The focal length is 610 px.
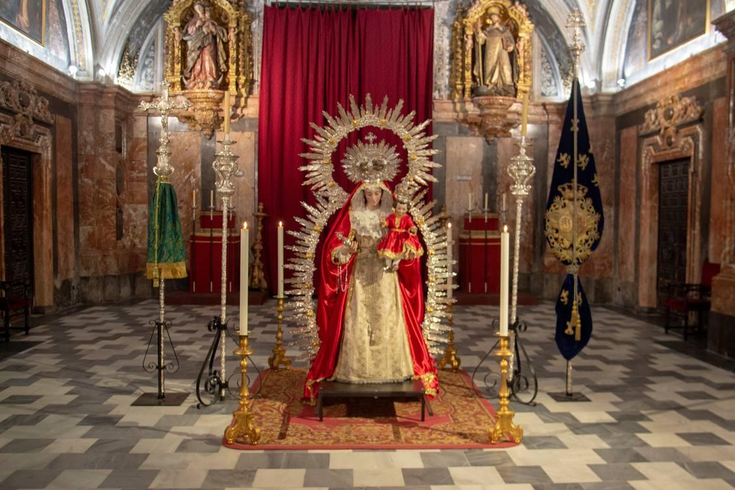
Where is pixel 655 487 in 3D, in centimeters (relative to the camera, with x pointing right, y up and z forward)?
(177, -149, 369)

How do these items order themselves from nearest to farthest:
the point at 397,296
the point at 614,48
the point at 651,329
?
the point at 397,296 < the point at 651,329 < the point at 614,48

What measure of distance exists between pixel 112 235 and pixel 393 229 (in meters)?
7.79

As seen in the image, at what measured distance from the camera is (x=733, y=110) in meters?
7.15

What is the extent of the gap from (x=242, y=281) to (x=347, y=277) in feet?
3.56

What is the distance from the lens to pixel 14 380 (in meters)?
5.97

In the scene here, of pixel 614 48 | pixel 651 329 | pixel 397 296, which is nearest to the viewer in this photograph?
pixel 397 296

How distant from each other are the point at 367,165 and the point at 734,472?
3.37 metres

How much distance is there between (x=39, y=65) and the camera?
9.16 meters

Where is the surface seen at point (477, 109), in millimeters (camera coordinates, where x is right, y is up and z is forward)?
(2162, 2657, 11802)

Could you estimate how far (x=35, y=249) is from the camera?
973 centimetres

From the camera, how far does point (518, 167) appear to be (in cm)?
484

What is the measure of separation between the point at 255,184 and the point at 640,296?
7.36m

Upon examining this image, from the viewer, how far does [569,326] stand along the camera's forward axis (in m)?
5.52

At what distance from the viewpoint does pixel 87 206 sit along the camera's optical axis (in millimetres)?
10777

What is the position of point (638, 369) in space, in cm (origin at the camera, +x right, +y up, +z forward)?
(293, -135, 650)

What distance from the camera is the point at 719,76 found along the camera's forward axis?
26.4 ft

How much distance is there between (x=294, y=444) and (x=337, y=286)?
143 cm

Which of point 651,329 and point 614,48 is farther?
point 614,48

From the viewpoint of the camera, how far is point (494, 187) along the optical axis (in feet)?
39.3

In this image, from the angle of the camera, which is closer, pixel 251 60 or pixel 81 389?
pixel 81 389

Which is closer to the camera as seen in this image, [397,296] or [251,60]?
[397,296]

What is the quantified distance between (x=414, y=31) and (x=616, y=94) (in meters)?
3.97
